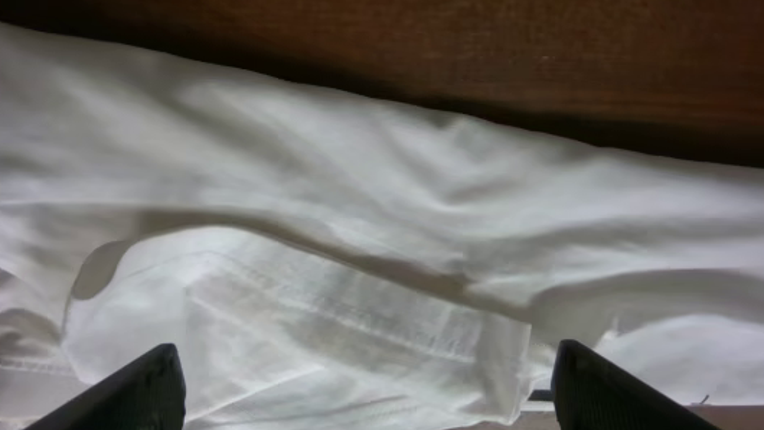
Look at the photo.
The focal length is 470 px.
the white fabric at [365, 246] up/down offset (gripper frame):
Down: 1.0 in.
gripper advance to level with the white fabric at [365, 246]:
3.5 in.
